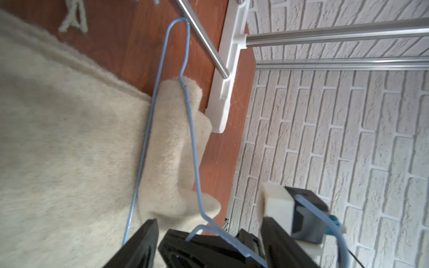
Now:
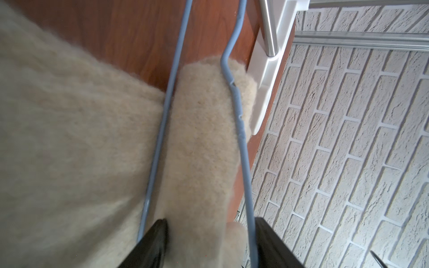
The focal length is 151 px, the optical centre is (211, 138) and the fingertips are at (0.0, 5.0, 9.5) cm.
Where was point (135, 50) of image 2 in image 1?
[135, 75]
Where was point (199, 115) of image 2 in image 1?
[168, 103]
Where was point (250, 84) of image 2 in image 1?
[196, 89]
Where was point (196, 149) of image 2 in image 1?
[165, 119]
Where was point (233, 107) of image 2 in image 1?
[184, 97]
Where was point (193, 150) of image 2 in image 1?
[163, 119]
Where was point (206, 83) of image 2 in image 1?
[172, 88]
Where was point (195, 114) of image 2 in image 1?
[166, 103]
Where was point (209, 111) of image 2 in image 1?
[173, 101]
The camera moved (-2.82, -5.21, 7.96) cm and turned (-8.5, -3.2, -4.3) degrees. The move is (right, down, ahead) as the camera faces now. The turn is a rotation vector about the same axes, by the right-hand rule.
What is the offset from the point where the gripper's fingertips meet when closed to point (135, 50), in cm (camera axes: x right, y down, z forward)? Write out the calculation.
In image 1: (135, 75)
Lens distortion: small
With the camera's turn undone = (135, 75) rotated by (8.5, 3.2, 4.3) degrees = (146, 43)
Parallax in x = 146 - 135 = 11 px
Pixels from centre = 146 - 211 = -65 px
Depth = (focal length * move right - pixels from centre * move ahead) / parallax = (151 * (-2.82) - (-65) * 7.96) / 11 = (-425.82 - (-517.4)) / 11 = 91.58 / 11 = 8.3 cm
Right of the camera: about -4.1 cm
Down from the camera: about -4.5 cm
From the fingertips = (right, down, depth) - fingertips = (-4.1, -4.5, 8.3) - (0.0, 5.0, 9.5) = (-4.1, -9.5, -1.2) cm
Is that point where the fingertips would close? no
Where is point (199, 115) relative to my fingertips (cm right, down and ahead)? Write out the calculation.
In image 1: (168, 103)
Lens distortion: small, but non-square pixels can throw off triangulation
Estimated depth: about 8.6 cm
Right of the camera = (x - centre x) * depth / focal length = (199 - 211) * 8.6 / 151 = -0.7 cm
Down from the camera = (y - centre y) * depth / focal length = (115 - 138) * 8.6 / 151 = -1.3 cm
From the fingertips = (right, down, depth) - fingertips = (-0.7, -1.3, 8.6) - (0.0, 5.0, 9.5) = (-0.7, -6.3, -0.9) cm
Is that point where the fingertips would close? no
